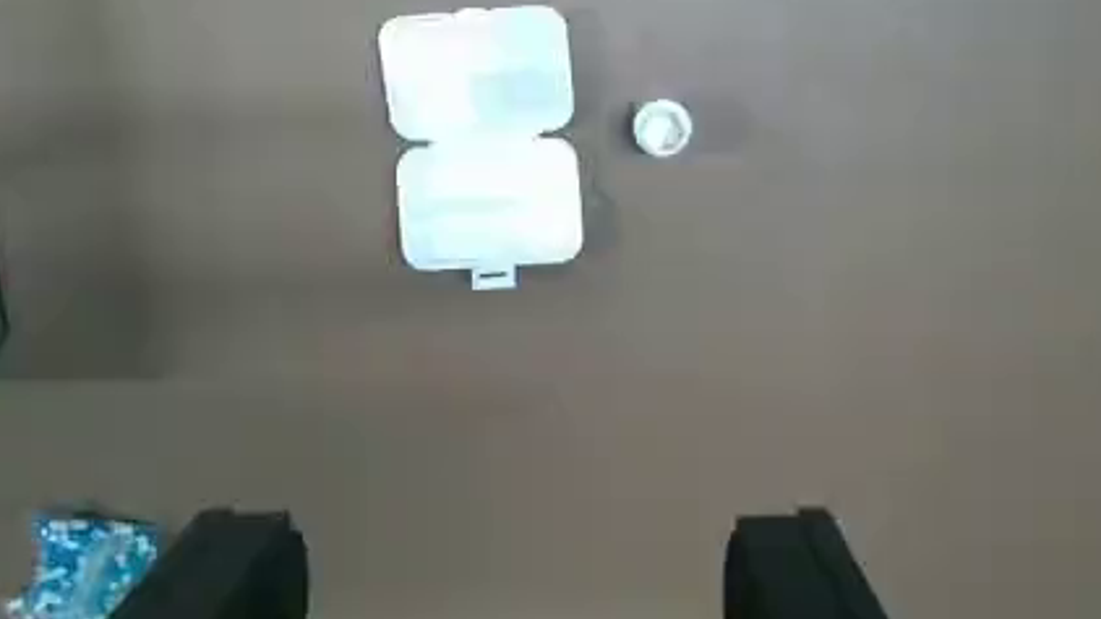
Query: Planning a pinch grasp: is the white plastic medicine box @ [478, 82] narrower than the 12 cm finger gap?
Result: Yep
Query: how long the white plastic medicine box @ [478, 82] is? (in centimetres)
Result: 16.3 cm
